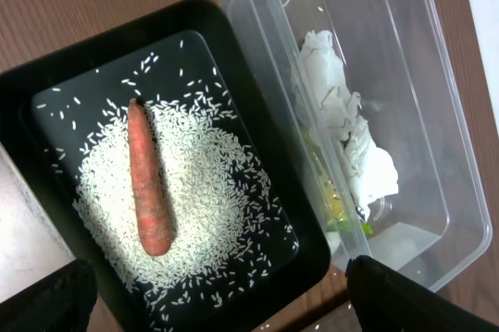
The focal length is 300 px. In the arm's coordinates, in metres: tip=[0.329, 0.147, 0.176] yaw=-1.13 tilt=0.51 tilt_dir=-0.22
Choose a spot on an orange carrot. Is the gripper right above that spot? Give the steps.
Orange carrot: pixel (155, 229)
Going straight down, the gripper lands at: (154, 196)
Error right in the picture ~ 0.000 m
Error up in the picture ~ -0.028 m
Picture right, in the arm's axes = (cos(yaw), sin(yaw)) = (cos(-1.13), sin(-1.13)) = (0.427, -0.904)
Picture up, in the arm's axes = (-sin(yaw), cos(yaw)) = (0.904, 0.427)
Move = error right * picture right + error up * picture up = 0.000 * (0.427, -0.904) + (-0.028) * (0.904, 0.427) = (-0.025, -0.012) m
Goal = tip + move = (0.329, 0.147) + (-0.025, -0.012) = (0.304, 0.135) m
Distance to move = sqrt((-0.025)**2 + (-0.012)**2) = 0.028 m
Lined up (within 0.02 m)? 0.028 >= 0.02, so no
